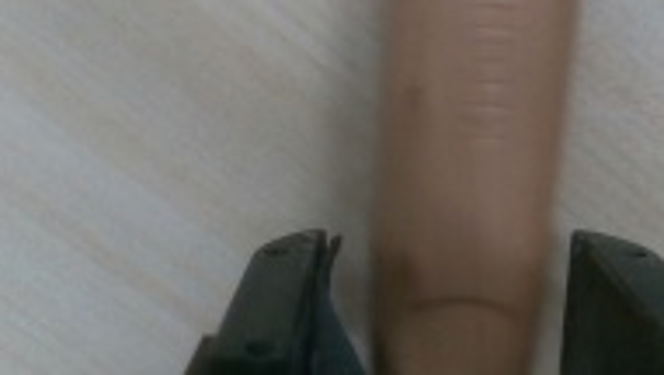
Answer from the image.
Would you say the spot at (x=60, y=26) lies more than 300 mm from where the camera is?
No
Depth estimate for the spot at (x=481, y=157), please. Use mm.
108 mm
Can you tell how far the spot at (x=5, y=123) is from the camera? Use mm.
119 mm
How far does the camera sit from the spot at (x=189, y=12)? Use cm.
11.4 cm
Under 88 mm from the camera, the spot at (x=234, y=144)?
No
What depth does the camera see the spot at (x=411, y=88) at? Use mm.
109 mm
